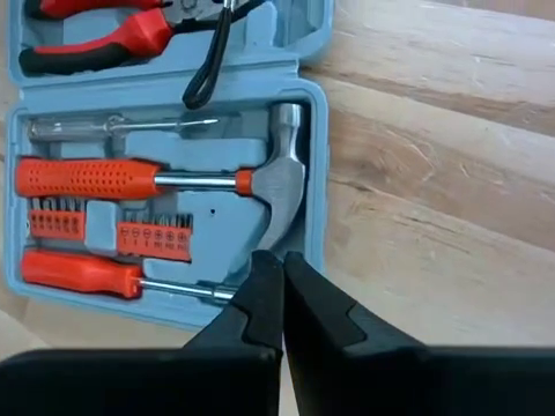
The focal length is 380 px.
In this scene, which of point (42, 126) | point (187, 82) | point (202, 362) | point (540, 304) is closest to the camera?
point (202, 362)

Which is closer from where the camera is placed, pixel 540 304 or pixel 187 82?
pixel 540 304

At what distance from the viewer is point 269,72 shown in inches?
6.78

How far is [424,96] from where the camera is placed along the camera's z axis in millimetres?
175

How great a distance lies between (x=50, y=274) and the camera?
0.208 m

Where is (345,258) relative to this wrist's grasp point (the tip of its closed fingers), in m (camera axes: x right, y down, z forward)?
(0.031, 0.006, 0.077)

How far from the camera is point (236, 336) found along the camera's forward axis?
0.197 feet

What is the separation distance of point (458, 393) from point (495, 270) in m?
0.152

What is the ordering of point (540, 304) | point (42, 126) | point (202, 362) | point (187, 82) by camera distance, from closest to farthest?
1. point (202, 362)
2. point (540, 304)
3. point (187, 82)
4. point (42, 126)

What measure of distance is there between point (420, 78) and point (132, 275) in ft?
0.567

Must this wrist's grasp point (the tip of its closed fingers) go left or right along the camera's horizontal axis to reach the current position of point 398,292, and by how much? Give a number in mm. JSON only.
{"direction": "right", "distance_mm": 54}

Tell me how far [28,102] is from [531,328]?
29.0cm

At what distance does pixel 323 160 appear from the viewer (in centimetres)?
16.4

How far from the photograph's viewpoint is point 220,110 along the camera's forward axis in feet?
0.607

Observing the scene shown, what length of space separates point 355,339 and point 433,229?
0.127 metres

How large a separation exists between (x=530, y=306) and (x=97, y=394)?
18.1 centimetres

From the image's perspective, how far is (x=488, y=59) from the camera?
0.547 feet

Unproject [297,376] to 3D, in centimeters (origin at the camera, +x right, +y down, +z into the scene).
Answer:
(0.4, 3.8, 8.4)

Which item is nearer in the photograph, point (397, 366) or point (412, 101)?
point (397, 366)

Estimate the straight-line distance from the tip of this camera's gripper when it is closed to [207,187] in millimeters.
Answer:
87

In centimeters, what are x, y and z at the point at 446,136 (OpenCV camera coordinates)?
(7.5, -3.2, 17.2)

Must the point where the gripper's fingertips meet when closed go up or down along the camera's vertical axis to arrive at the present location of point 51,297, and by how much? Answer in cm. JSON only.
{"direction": "down", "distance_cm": 3.5}

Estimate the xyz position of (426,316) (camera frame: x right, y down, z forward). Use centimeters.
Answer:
(6.7, 4.9, 17.6)

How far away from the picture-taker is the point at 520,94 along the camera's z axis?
0.164 metres

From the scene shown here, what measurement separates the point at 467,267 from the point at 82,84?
221mm

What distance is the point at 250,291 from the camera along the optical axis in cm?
7.7

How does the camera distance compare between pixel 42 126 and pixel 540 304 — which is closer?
pixel 540 304
